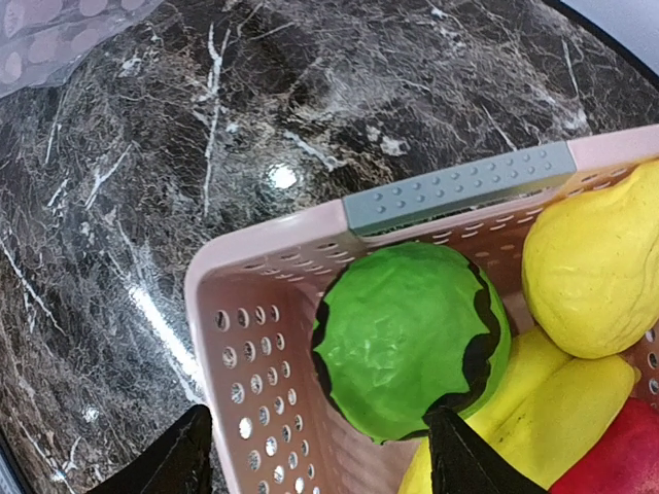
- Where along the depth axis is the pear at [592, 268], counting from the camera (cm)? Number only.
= 10
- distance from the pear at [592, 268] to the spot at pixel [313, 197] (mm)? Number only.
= 150
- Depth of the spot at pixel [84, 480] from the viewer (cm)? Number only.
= 24
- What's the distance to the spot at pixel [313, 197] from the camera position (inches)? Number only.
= 8
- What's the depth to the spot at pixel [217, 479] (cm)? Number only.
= 20
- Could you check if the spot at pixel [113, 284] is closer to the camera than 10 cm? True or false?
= False.
